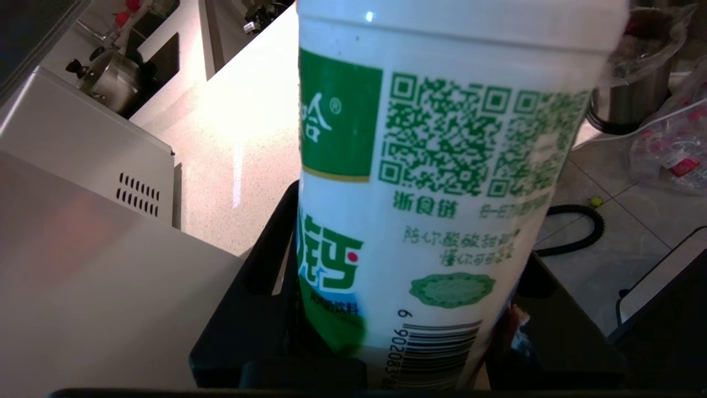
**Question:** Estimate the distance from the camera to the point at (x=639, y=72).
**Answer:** 35.3 inches

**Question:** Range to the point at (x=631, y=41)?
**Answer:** 37.1 inches

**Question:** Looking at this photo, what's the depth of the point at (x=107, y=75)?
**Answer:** 42.1 inches

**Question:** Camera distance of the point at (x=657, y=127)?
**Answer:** 38.3 inches

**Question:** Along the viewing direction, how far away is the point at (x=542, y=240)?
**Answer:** 44.9 inches

